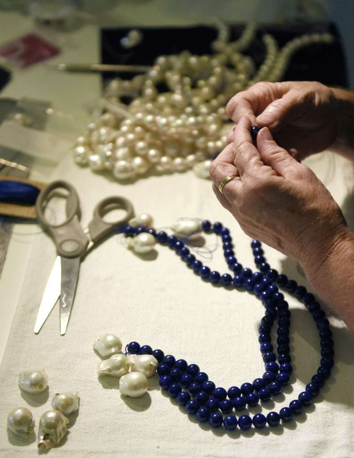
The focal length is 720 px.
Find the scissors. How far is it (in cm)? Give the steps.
Position in the image: (73, 246)
Endpoints: (37, 332), (103, 199)
Apparent size = √((103 - 37)² + (332 - 199)²) = 148 px
Physical size ≈ 14.5 cm
Depth = focal length × physical size / apparent size = 720 × 14.5 / 148 = 70.5 cm
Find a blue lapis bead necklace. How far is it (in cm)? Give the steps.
Position in the image: (275, 372)
Endpoints: (221, 223), (257, 427)
Apparent size = √((257 - 221)² + (427 - 223)²) = 207 px
Physical size ≈ 17.7 cm
Depth = focal length × physical size / apparent size = 720 × 17.7 / 207 = 61.6 cm
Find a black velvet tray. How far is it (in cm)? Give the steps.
Position in the image: (201, 40)
Endpoints: (102, 42), (342, 53)
Apparent size = √((342 - 102)² + (53 - 42)²) = 240 px
Physical size ≈ 32.3 cm
Depth = focal length × physical size / apparent size = 720 × 32.3 / 240 = 96.9 cm
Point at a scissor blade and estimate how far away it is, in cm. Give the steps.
Position in the image: (68, 289)
Endpoints: (62, 335), (72, 258)
Apparent size = √((72 - 62)² + (335 - 258)²) = 78 px
Physical size ≈ 7.2 cm
Depth = focal length × physical size / apparent size = 720 × 7.2 / 78 = 66.5 cm
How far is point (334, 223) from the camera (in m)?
0.594
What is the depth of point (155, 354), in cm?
61.8
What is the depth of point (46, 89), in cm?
90.7
